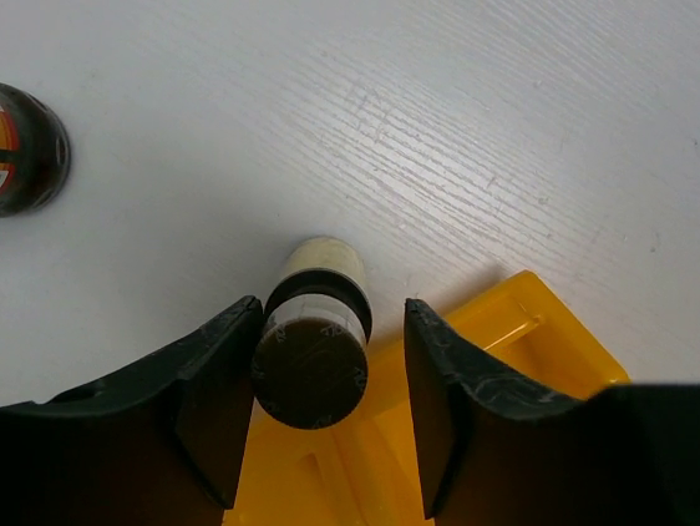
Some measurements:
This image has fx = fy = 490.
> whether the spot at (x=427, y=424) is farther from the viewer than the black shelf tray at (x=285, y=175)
I can't find the black shelf tray in this picture.
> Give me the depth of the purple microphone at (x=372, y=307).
I don't see any purple microphone in this image.
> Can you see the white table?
Yep
